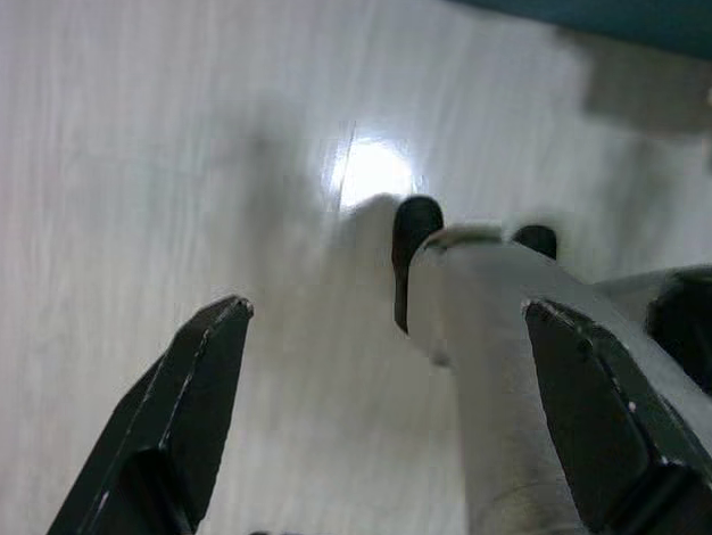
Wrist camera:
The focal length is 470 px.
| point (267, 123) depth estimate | 0.60 m. |
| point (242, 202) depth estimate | 0.64 m. |
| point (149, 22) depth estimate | 0.57 m. |
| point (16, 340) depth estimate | 0.67 m. |
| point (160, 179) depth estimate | 0.64 m. |
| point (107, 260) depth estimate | 0.65 m. |
